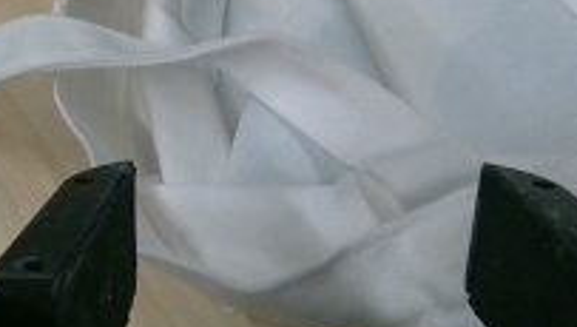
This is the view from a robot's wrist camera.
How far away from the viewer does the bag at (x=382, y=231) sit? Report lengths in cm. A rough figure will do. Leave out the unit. 15
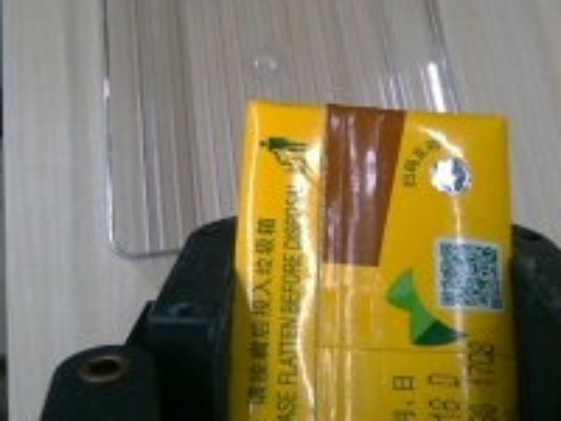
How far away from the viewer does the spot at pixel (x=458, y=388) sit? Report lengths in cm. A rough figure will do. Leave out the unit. 7
